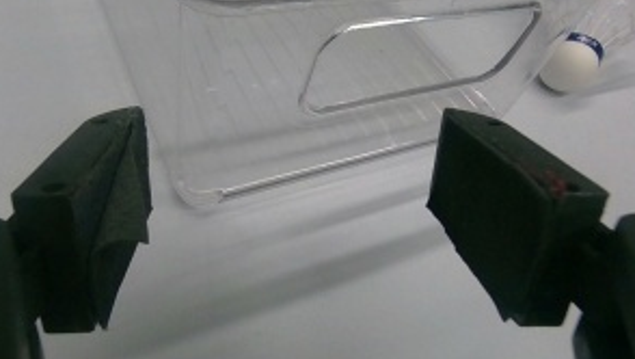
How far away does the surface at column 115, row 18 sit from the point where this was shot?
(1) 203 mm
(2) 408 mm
1
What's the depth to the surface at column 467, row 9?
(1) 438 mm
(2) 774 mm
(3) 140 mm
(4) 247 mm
3
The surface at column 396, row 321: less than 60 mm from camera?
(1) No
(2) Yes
1
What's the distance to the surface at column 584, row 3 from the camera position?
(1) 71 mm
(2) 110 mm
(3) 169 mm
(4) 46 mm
3
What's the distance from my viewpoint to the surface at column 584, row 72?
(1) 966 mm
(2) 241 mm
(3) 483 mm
2
